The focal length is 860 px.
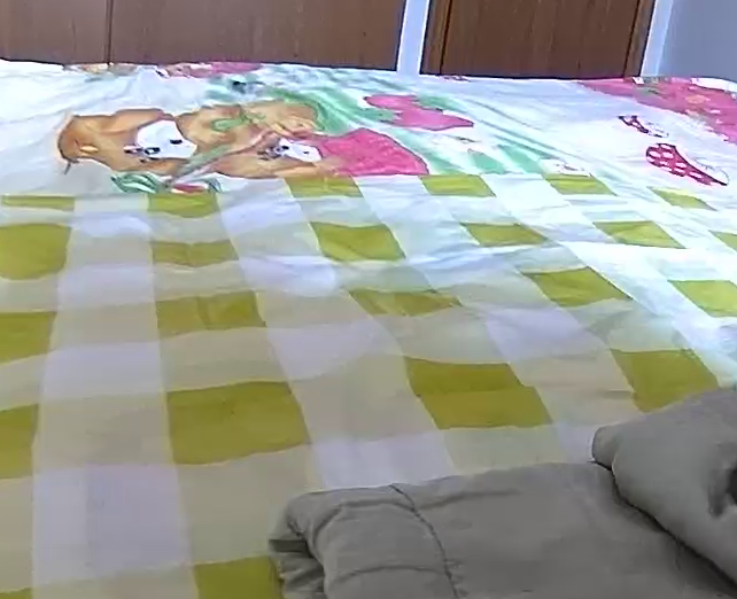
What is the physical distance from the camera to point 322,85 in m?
1.113

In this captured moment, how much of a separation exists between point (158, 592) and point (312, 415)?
0.116m

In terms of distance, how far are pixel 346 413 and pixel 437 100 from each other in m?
0.769

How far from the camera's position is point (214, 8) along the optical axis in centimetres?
228.9

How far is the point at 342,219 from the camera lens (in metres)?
0.622

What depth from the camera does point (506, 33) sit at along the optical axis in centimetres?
313.5

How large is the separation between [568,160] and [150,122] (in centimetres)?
42.6

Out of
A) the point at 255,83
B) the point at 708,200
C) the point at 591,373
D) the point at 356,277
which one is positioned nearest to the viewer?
the point at 591,373

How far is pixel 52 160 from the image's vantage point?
76.8cm

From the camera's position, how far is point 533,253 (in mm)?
576

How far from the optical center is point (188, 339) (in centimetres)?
42.7

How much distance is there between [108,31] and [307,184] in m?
1.799

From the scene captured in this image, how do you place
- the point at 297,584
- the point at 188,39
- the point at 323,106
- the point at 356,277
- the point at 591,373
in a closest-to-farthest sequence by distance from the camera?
the point at 297,584
the point at 591,373
the point at 356,277
the point at 323,106
the point at 188,39

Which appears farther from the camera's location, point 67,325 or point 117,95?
point 117,95

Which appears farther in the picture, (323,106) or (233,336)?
(323,106)

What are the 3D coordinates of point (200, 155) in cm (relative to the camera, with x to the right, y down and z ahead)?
(-15.7, -13.7, 78.1)

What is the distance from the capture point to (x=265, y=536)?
29.1 centimetres

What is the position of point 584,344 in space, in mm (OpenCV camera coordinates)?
(114, 23, 443)

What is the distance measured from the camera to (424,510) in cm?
28.3

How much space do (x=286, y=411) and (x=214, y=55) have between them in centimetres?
215.7

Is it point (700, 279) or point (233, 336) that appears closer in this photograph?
point (233, 336)

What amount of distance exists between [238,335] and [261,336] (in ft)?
0.040

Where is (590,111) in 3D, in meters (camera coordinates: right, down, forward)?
(0.282, -0.256, 1.091)
